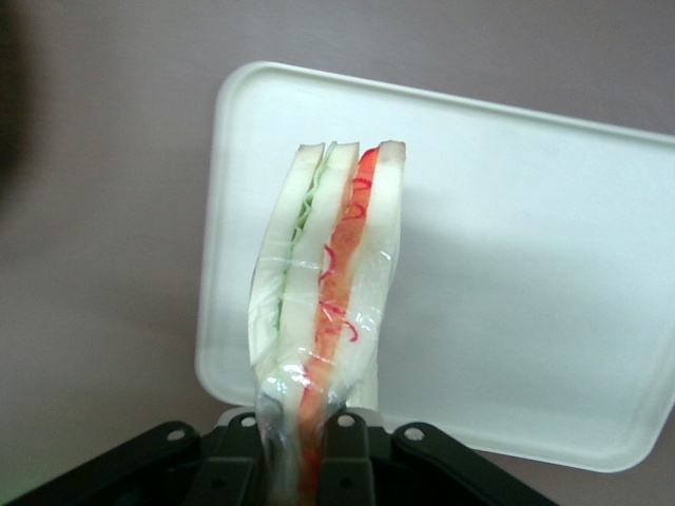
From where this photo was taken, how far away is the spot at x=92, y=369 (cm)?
Somewhere near 35.6 cm.
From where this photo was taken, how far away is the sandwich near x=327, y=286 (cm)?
Somewhere near 14.2 cm.
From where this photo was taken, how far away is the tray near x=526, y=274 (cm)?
Somewhere near 30.7 cm.
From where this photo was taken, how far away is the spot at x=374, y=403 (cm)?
Somewhere near 15.2 cm.
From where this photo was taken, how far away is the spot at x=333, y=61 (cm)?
Somewhere near 27.6 cm.
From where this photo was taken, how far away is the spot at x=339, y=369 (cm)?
Somewhere near 12.8 cm.
